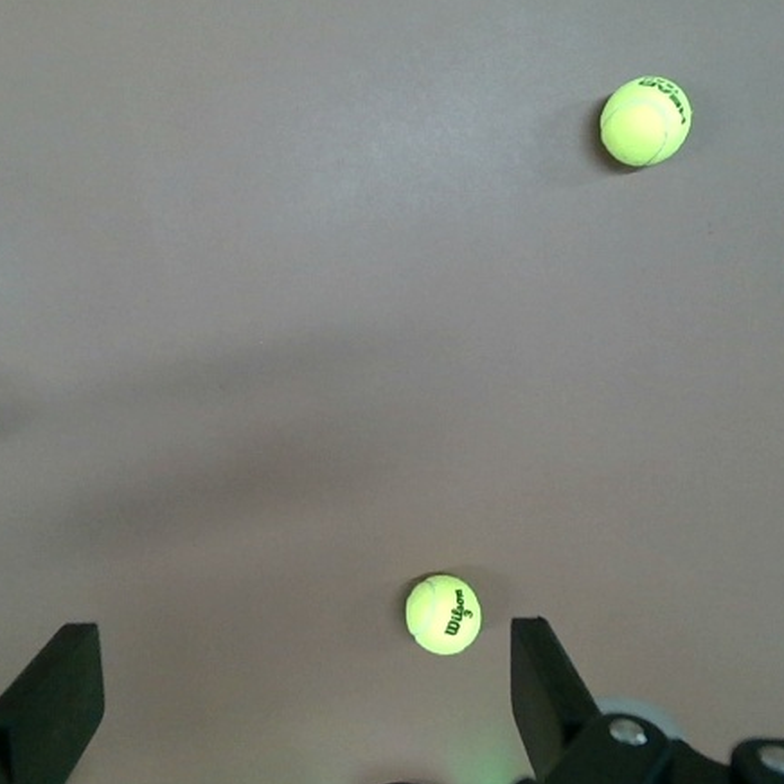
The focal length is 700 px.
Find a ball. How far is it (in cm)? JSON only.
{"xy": [646, 117], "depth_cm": 53.1}
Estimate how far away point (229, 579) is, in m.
0.663
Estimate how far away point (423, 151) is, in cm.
58.4
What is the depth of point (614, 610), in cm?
67.5
